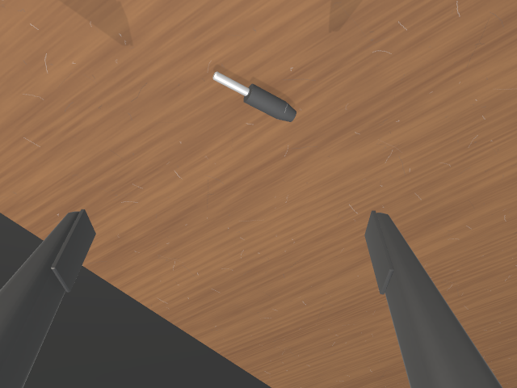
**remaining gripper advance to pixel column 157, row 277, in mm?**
76 mm along the approach axis.

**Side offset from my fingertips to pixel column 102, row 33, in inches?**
Close to 2.3 in to the left.

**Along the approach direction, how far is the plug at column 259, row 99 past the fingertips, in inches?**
3.2 in from the fingertips.

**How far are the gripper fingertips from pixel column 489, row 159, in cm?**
18.6 cm in a straight line.

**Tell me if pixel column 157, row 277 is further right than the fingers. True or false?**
False

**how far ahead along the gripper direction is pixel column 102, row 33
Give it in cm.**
Around 8.6 cm to go.

